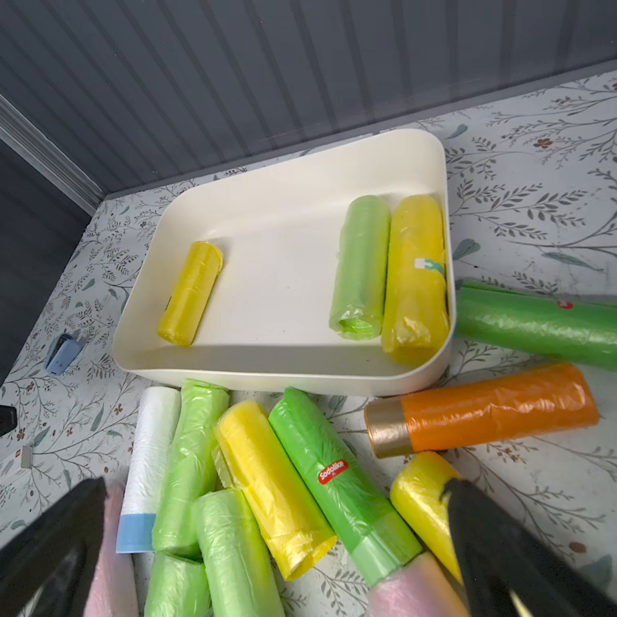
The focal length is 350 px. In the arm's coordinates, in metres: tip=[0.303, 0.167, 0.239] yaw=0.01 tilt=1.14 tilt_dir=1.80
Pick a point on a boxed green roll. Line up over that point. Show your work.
Boxed green roll: pixel (381, 543)
Where the gripper would land: (397, 542)
Gap right in the picture ≈ -0.010 m
Gap up in the picture ≈ 0.000 m
Picture right, in the arm's axes = (cos(yaw), sin(yaw)) = (cos(0.01), sin(0.01)) = (1.000, 0.010)
Picture up, in the arm's axes = (-sin(yaw), cos(yaw)) = (-0.010, 1.000)
Move = gap right × picture right + gap up × picture up = -0.010 × (1.000, 0.010) + 0.000 × (-0.010, 1.000) = (-0.010, 0.000) m
New position = tip + move = (0.303, 0.167) + (-0.010, 0.000) = (0.293, 0.167) m
Distance to move = √((-0.010)² + 0.000²) = 0.010 m
Lined up to begin with (within 0.02 m)? 0.010 < 0.02, so yes
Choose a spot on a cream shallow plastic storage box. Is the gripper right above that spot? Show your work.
Cream shallow plastic storage box: pixel (271, 213)
Where the gripper would land: (397, 542)
Gap right in the picture ≈ -0.105 m
Gap up in the picture ≈ 0.364 m
Picture right, in the arm's axes = (cos(yaw), sin(yaw)) = (cos(0.01), sin(0.01)) = (1.000, 0.010)
Picture up, in the arm's axes = (-sin(yaw), cos(yaw)) = (-0.010, 1.000)
Move = gap right × picture right + gap up × picture up = -0.105 × (1.000, 0.010) + 0.364 × (-0.010, 1.000) = (-0.109, 0.363) m
New position = tip + move = (0.303, 0.167) + (-0.109, 0.363) = (0.194, 0.530) m
Distance to move = √((-0.109)² + 0.363²) = 0.379 m
Lined up (within 0.02 m)? 0.379 ≥ 0.02, so no
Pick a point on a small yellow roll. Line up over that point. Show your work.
Small yellow roll: pixel (203, 262)
Where the gripper would land: (397, 542)
Gap right in the picture ≈ -0.193 m
Gap up in the picture ≈ 0.292 m
Picture right, in the arm's axes = (cos(yaw), sin(yaw)) = (cos(0.01), sin(0.01)) = (1.000, 0.010)
Picture up, in the arm's axes = (-sin(yaw), cos(yaw)) = (-0.010, 1.000)
Move = gap right × picture right + gap up × picture up = -0.193 × (1.000, 0.010) + 0.292 × (-0.010, 1.000) = (-0.196, 0.290) m
New position = tip + move = (0.303, 0.167) + (-0.196, 0.290) = (0.107, 0.457) m
Distance to move = √((-0.196)² + 0.290²) = 0.350 m
Lined up to begin with (within 0.02 m)? 0.350 ≥ 0.02, so no
